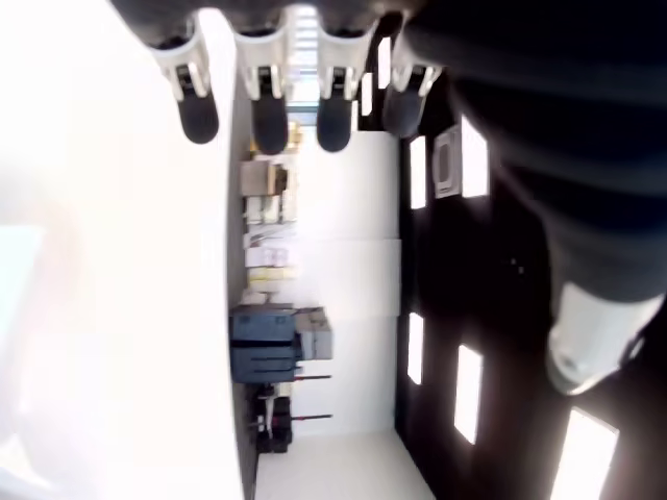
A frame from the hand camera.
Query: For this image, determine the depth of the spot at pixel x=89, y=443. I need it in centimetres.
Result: 14.5
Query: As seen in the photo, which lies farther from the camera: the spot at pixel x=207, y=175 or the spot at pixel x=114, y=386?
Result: spot at pixel x=207, y=175
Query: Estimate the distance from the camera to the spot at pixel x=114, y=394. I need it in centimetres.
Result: 18.1
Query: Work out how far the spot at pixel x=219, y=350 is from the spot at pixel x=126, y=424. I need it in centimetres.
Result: 31.2
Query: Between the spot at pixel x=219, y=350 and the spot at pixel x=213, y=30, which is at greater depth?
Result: spot at pixel x=219, y=350
